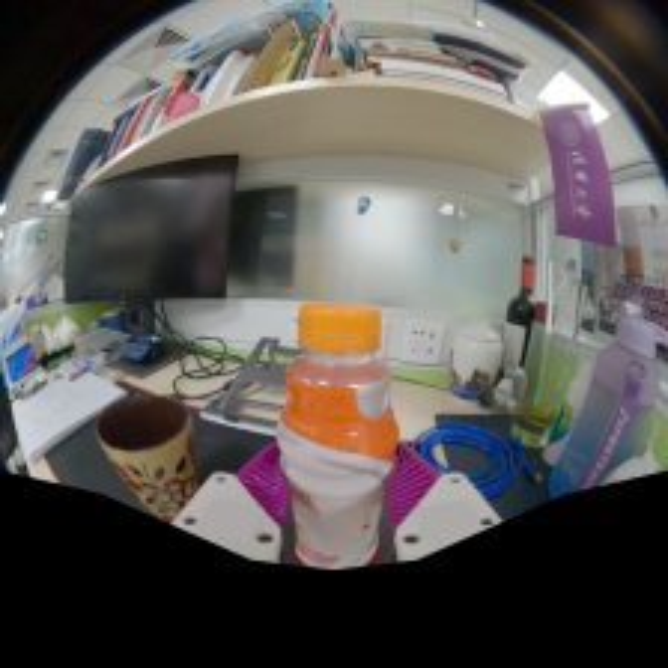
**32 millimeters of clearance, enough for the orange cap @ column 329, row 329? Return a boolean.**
true

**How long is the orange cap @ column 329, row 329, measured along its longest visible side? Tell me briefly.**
31 millimeters.

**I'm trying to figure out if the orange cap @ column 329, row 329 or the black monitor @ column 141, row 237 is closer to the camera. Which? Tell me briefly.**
The orange cap is closer.

